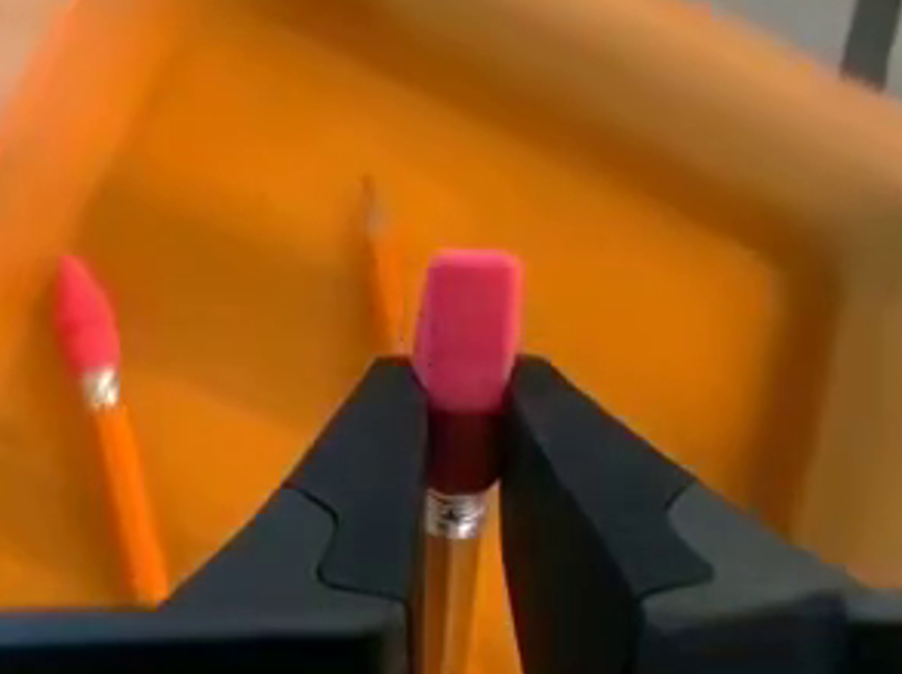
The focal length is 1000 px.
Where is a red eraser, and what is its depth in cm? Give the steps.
Location: (466, 321)
Opposite edges: (442, 491), (481, 251)
Size in the image = √((481 − 442)² + (491 − 251)²) = 243 px
True size ≈ 2.4 cm
Depth = focal length × true size ÷ size in the image = 1000 × 2.4 ÷ 243 = 9.9 cm
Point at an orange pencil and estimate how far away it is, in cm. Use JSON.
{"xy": [84, 312], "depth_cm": 20.3}
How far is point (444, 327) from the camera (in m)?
0.101
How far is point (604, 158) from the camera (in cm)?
24.8
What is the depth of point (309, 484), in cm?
7.5
